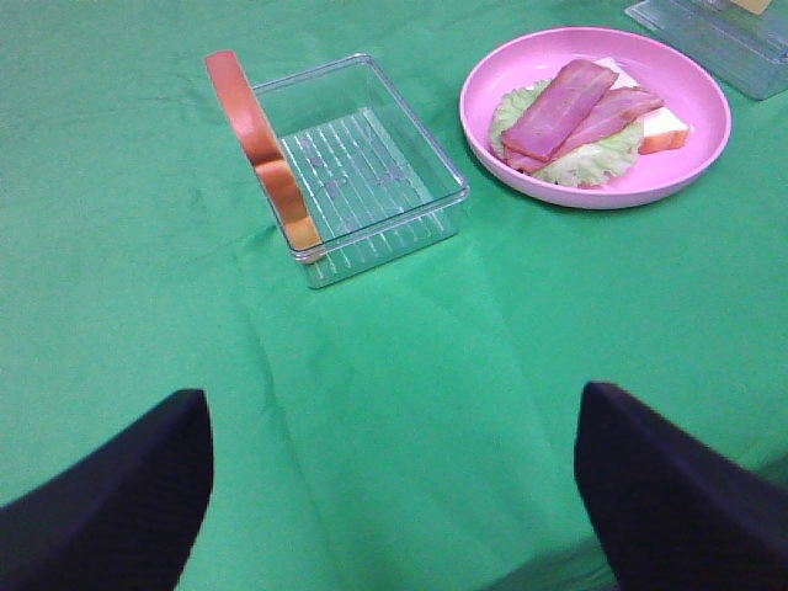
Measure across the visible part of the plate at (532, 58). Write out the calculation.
True size ≈ 20.8 cm
Edges: (461, 118), (730, 118)
Size in pixels = 730 - 461 = 269 px
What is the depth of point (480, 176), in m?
0.49
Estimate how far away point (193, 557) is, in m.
0.33
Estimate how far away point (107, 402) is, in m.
0.40
